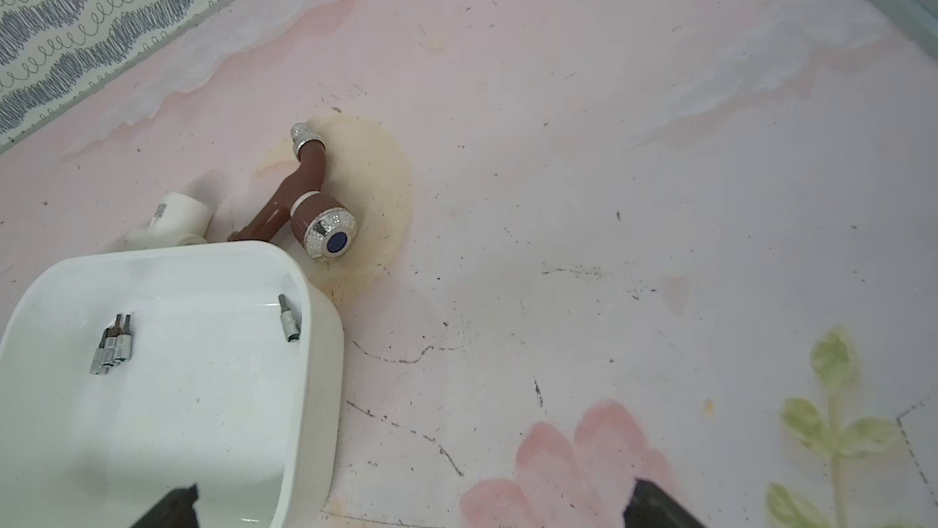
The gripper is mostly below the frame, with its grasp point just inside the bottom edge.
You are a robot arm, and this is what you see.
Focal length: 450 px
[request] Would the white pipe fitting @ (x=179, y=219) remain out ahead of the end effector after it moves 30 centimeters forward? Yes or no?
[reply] no
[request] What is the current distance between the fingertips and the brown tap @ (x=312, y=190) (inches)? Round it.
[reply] roughly 10 inches
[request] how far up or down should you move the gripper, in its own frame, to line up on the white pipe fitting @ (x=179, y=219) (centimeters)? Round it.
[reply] 4 centimeters down
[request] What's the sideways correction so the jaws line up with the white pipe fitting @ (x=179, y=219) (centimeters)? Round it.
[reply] 17 centimeters to the left
